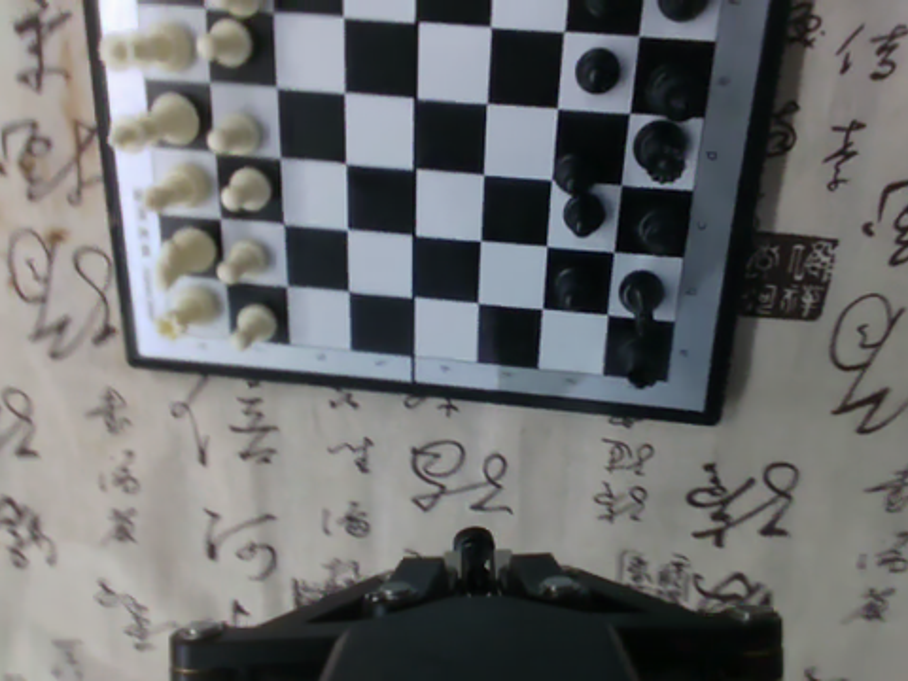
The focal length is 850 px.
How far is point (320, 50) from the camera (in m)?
0.270
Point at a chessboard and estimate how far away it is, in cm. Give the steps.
Location: (434, 182)
Edge pixels: (110, 211), (751, 211)
Size in the image = 751 - 110 = 641 px
Real size: about 21.8 cm
Depth = focal length * real size / size in the image = 850 * 21.8 / 641 = 28.9 cm
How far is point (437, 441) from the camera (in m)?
0.333
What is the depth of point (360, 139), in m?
0.279
